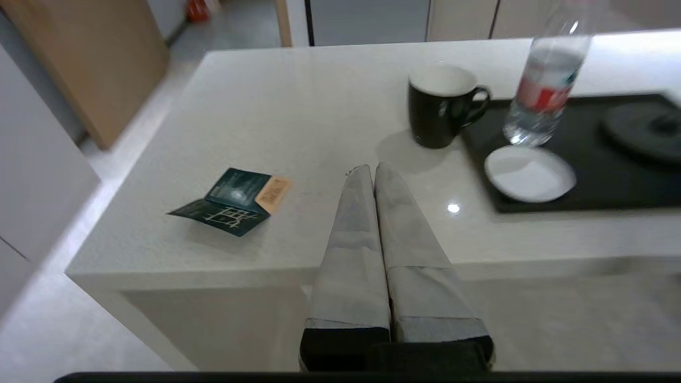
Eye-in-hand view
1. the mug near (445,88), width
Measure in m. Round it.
0.10 metres.
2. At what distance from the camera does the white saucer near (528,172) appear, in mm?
458 millimetres.
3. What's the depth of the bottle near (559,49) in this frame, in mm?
413 millimetres.
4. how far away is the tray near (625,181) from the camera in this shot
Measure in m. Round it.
0.45 metres.
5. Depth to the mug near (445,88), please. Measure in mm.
485 millimetres.
